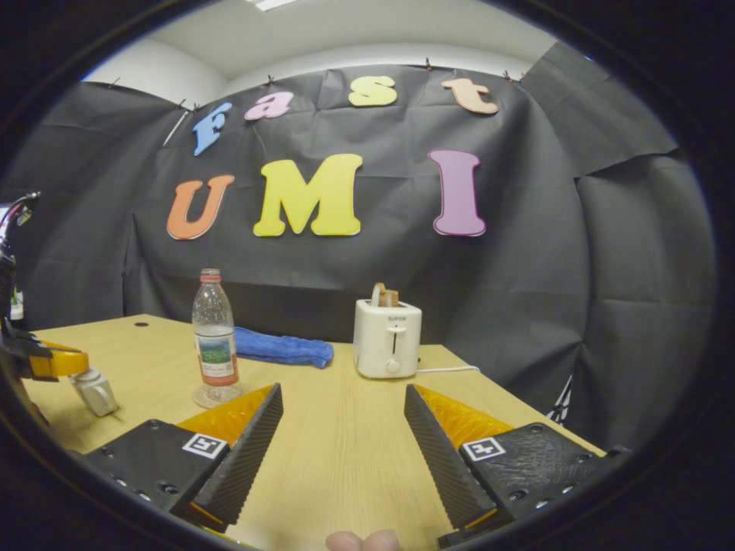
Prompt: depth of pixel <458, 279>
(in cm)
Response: About 65.0 centimeters.

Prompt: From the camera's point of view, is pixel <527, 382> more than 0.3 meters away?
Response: Yes.

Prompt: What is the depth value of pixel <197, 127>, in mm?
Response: About 871 millimeters.

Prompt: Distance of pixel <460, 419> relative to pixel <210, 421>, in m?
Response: About 0.124 meters.

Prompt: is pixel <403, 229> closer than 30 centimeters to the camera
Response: No.

